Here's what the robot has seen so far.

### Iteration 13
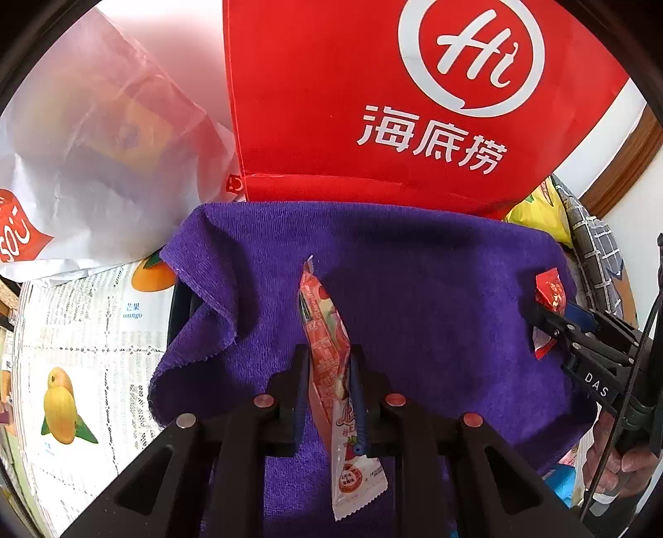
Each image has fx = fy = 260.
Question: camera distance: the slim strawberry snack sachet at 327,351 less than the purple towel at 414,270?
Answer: yep


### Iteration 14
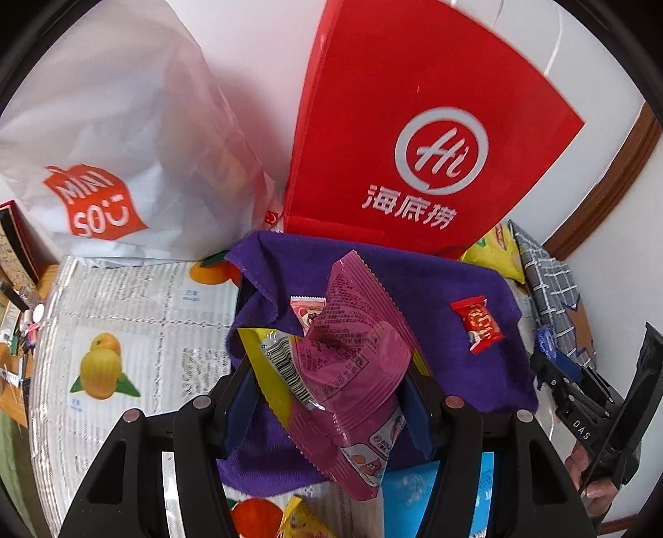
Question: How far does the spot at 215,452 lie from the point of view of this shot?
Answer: approx. 6 cm


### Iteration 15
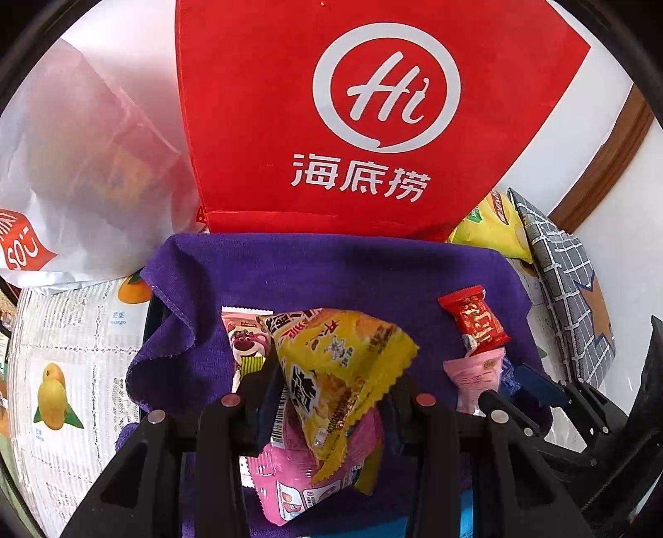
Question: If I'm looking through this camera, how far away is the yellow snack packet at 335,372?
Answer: approx. 8 cm

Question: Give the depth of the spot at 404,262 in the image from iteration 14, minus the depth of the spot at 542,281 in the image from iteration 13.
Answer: 12 cm

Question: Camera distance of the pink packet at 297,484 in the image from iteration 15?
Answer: approx. 10 cm


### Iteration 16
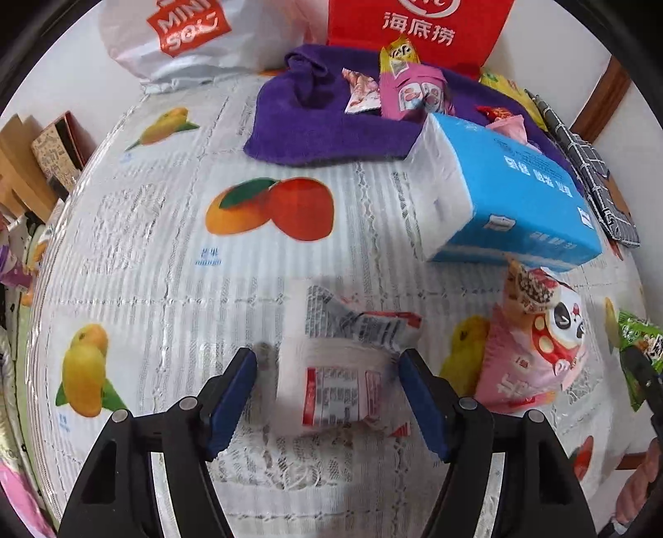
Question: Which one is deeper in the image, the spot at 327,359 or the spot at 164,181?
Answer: the spot at 164,181

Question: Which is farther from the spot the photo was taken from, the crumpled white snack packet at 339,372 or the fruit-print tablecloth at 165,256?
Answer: the fruit-print tablecloth

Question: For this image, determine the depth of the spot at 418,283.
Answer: approx. 14 cm

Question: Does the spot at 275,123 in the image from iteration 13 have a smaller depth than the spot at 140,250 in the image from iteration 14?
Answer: yep

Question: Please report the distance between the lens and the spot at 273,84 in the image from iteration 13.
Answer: approx. 9 cm

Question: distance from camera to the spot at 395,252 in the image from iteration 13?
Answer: approx. 18 cm

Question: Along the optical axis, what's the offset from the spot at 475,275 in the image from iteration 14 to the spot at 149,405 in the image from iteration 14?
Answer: approx. -14 cm

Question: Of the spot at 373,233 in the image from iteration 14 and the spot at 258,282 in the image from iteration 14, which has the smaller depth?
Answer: the spot at 258,282 in the image from iteration 14

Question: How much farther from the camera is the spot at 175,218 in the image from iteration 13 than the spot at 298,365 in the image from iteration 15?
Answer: 5 cm

